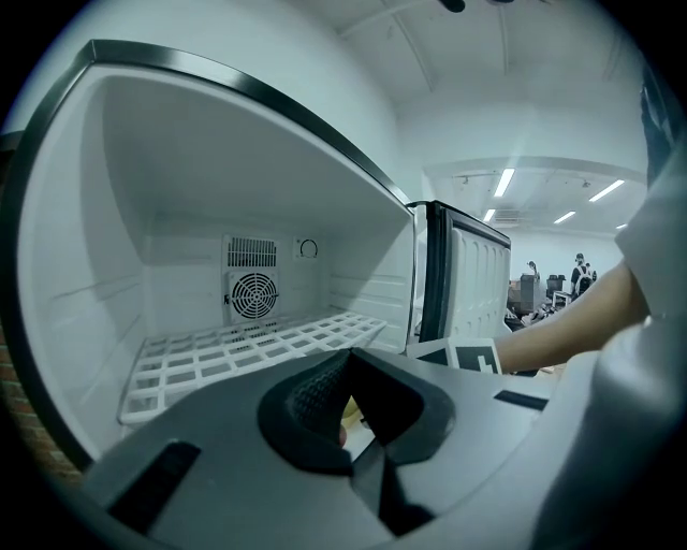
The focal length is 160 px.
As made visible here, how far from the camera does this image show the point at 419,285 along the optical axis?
274mm

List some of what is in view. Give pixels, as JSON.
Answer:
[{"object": "wire shelf", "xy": [248, 348]}]

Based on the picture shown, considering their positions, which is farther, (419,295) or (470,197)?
(470,197)

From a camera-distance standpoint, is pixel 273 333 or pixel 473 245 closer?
pixel 273 333

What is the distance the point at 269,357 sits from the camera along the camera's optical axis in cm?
17.0

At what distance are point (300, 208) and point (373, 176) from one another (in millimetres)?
112

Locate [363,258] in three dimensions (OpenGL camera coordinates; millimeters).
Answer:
(39, 28, -329)

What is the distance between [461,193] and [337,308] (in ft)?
13.718

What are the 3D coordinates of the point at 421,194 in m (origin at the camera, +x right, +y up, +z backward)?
(0.735, 0.738, -1.380)

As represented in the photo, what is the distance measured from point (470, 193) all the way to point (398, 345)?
4.261m

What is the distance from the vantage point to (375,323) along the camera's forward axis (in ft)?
0.943

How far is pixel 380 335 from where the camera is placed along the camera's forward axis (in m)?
0.308

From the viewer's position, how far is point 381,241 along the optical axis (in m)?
0.302

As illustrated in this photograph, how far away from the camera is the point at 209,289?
21.3cm

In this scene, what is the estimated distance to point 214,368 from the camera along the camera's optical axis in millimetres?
124

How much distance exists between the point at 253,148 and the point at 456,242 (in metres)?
0.313

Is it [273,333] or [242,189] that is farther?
[273,333]

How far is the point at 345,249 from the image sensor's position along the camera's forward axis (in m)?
0.357
